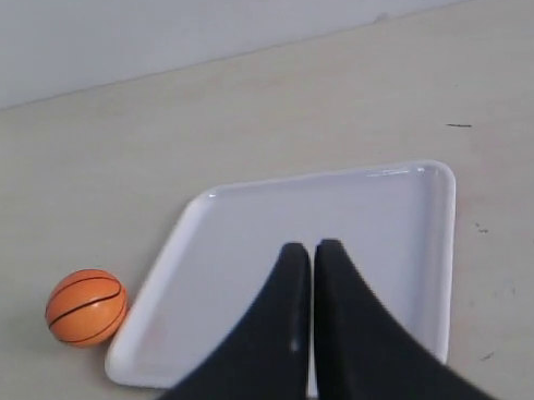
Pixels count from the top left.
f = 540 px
the orange ball at pixel <86, 307> broader than 0.029 m
Answer yes or no.

Yes.

Looking at this photo, what's the depth of the white tray at pixel <443, 258>? [m]

0.365 m.

Roughly how far is the white tray at pixel <443, 258> from the orange ball at pixel <86, 307> in the actual scene? [m]

0.267 m.

What's the z-distance of the orange ball at pixel <86, 307> from the camera? [m]

0.411 m.

